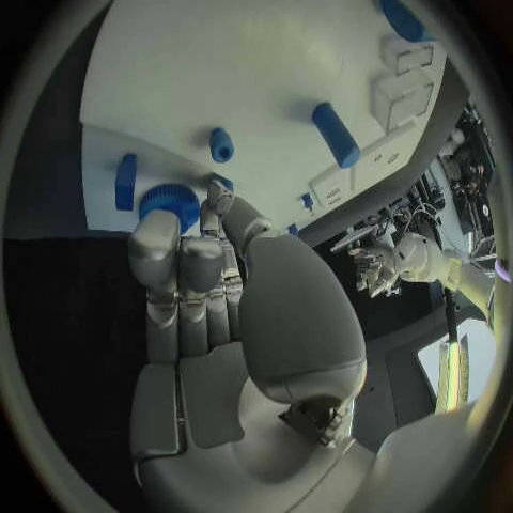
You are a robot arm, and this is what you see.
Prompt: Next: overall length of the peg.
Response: 18 mm.

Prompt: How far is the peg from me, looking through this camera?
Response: 64 mm.

